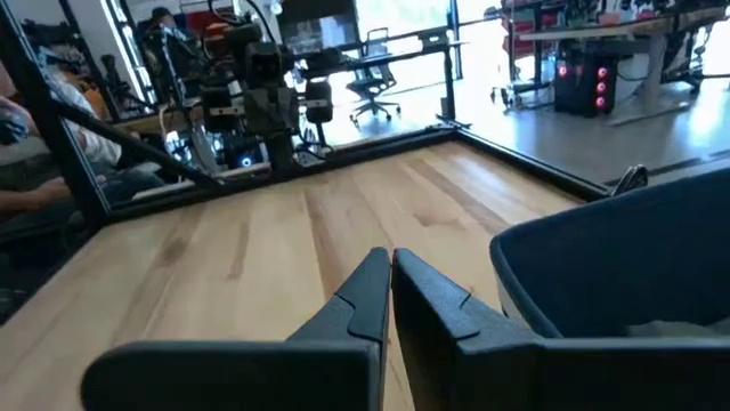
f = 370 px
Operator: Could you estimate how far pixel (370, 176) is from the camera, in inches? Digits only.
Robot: 24.8
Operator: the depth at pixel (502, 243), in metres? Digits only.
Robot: 0.180
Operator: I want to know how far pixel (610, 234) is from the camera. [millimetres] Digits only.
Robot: 195
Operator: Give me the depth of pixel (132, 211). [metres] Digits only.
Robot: 0.631
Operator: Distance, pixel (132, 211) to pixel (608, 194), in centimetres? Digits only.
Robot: 70.6
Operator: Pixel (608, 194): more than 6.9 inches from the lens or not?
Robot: Yes.
